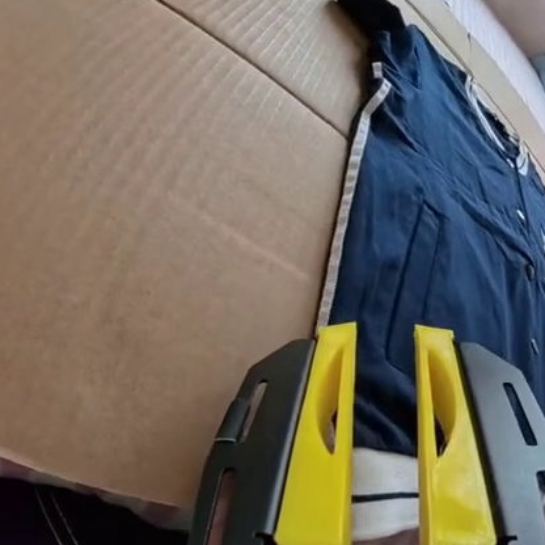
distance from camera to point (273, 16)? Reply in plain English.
The range from the camera to point (273, 16) is 28.4 cm.
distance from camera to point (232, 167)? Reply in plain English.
The range from the camera to point (232, 167) is 20.8 cm.
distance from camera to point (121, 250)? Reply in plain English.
The range from the camera to point (121, 250) is 16.1 cm.
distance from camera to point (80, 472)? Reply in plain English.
The range from the camera to point (80, 472) is 12.2 cm.
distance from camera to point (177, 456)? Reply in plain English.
The range from the camera to point (177, 456) is 14.2 cm.
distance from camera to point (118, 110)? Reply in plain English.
The range from the camera to point (118, 110) is 18.0 cm.
